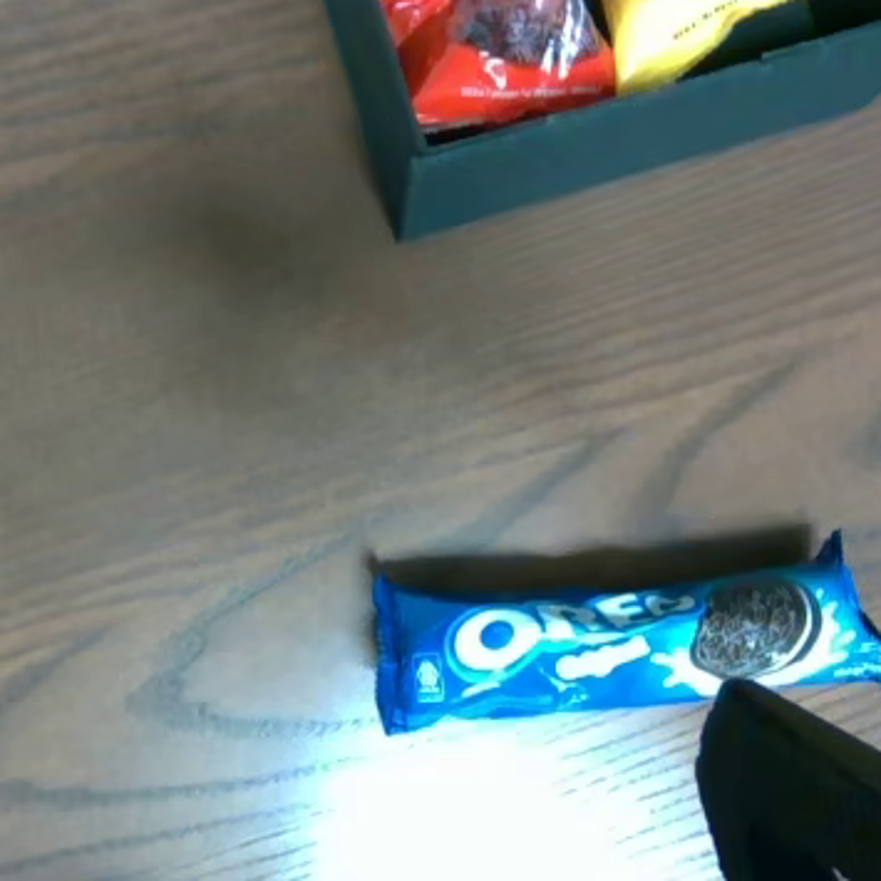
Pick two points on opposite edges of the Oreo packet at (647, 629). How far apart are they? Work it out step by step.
Real span ≈ 16.5 cm
Edge pixels: (381, 653), (860, 611)
Apparent span = √((860 − 381)² + (653 − 611)²) = 481 px
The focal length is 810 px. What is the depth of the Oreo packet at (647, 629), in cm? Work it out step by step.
Distance = focal length × real span ÷ apparent span = 810 × 16.5 ÷ 481 = 27.8 cm
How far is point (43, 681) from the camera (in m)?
0.32
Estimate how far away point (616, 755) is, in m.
0.31
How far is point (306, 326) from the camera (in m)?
0.33
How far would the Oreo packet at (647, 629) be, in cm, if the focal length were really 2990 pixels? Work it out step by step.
Distance = focal length × real span ÷ apparent span = 2990 × 16.5 ÷ 481 = 102.6 cm
